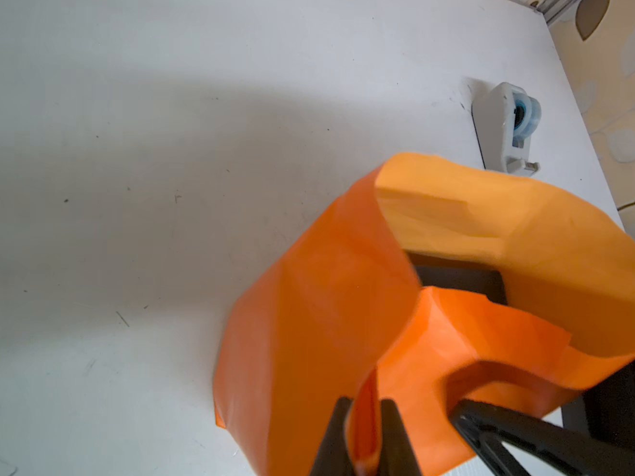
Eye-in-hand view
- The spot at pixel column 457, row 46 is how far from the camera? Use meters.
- 0.430 m
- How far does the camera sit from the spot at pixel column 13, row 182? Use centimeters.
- 22.6 cm
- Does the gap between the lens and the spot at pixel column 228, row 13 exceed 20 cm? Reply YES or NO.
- YES
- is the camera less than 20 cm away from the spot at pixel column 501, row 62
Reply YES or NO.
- NO
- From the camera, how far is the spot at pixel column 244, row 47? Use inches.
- 12.1 in
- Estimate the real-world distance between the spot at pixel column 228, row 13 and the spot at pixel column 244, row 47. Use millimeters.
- 35 mm
